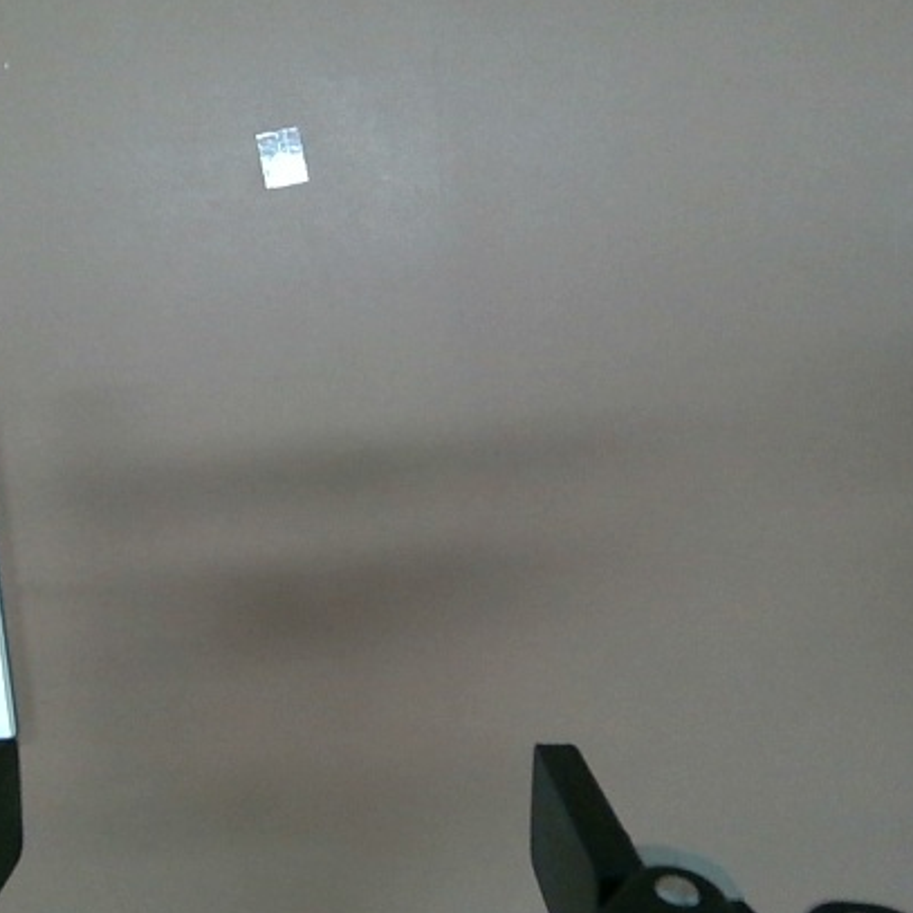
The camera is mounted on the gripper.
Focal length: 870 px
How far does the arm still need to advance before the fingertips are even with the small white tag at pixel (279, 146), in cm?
about 34.0 cm

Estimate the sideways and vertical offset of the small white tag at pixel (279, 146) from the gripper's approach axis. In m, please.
left: 0.021 m, up: 0.192 m

